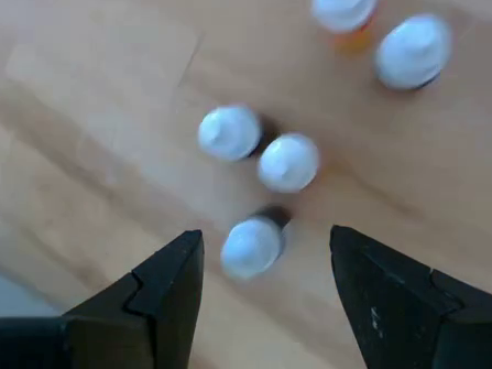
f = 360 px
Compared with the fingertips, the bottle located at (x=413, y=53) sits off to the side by 3.6 cm right.
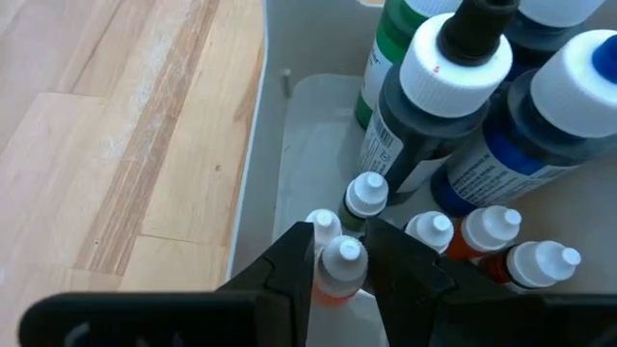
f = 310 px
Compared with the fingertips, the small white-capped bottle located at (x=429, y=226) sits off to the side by 3.4 cm right.
